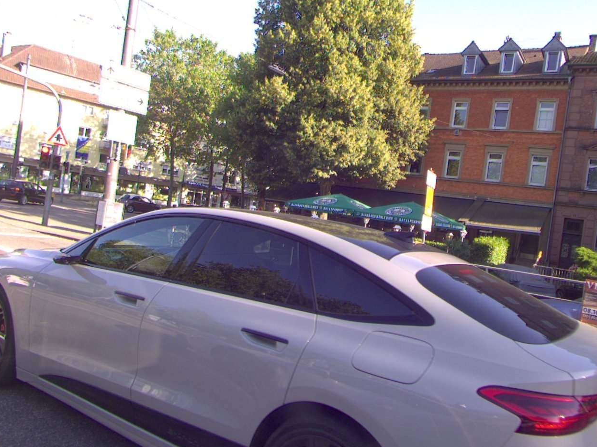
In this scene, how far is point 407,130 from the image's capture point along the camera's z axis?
2937 cm

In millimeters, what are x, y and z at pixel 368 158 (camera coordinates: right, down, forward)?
(4086, -3626, 27023)

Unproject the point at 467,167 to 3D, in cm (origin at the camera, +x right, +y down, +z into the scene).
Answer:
(1157, -370, 3144)

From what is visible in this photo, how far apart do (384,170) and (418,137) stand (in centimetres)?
357

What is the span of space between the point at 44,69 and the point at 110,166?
12.8m

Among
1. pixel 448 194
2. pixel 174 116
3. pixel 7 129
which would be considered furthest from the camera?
pixel 7 129

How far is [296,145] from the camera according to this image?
25.9 meters

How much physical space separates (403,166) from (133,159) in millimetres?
44625

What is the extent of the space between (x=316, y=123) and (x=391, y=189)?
1085cm

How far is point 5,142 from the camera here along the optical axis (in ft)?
184

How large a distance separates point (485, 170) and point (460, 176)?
5.65 ft

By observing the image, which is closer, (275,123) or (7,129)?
(275,123)

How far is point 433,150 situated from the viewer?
32846 mm

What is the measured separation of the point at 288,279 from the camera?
13.7 feet

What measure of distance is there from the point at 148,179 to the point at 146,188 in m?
1.08

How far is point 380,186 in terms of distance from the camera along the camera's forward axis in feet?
101

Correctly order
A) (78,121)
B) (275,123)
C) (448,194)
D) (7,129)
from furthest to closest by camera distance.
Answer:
(78,121), (7,129), (448,194), (275,123)

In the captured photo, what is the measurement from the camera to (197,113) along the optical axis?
40717mm

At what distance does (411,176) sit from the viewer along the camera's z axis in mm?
33624

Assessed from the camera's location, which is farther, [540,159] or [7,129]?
[7,129]

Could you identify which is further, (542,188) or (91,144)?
(91,144)

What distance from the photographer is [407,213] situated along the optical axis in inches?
827

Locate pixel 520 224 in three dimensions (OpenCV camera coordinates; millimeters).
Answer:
(13015, 78, 26591)
